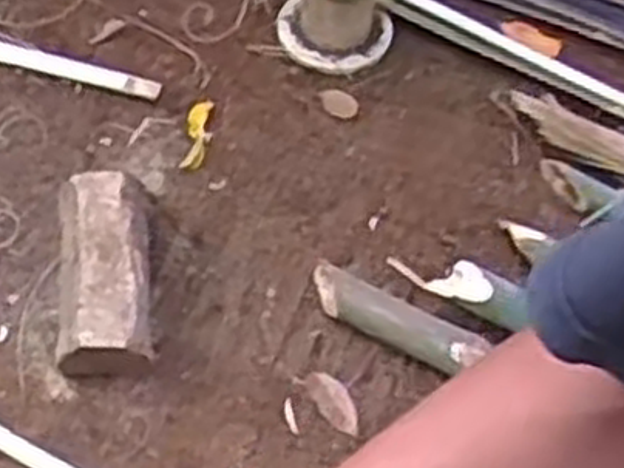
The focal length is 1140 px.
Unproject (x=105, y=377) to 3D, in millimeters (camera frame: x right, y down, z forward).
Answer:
(-291, 203, 1606)

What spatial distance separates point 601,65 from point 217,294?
0.708 meters

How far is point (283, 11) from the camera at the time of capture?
75.02 inches

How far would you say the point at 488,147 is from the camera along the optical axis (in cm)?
180.0

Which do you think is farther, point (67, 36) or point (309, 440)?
point (67, 36)

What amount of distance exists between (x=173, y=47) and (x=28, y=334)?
0.560 m

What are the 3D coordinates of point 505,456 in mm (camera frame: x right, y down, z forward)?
(79, 91, 497)

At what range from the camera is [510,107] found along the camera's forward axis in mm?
1808

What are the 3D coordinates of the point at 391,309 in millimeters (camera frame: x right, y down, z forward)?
(109, 105, 1647)

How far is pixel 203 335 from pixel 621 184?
25.63 inches

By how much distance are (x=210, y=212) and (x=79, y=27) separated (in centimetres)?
44.2

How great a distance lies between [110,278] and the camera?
157.7 cm

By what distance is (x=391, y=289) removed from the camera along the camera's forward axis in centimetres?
168.7

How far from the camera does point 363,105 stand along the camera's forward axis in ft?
6.057

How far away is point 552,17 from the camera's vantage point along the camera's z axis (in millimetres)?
1880

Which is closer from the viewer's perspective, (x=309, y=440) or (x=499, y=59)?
(x=309, y=440)

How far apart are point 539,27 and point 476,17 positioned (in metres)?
0.101

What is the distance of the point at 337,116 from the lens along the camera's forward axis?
184.6cm

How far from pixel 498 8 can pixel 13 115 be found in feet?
2.706

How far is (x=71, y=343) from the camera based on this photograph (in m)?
1.567

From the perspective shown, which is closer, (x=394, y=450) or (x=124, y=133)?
(x=394, y=450)

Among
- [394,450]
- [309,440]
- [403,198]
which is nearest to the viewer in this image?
[394,450]

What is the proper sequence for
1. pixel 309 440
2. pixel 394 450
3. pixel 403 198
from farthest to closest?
pixel 403 198 → pixel 309 440 → pixel 394 450
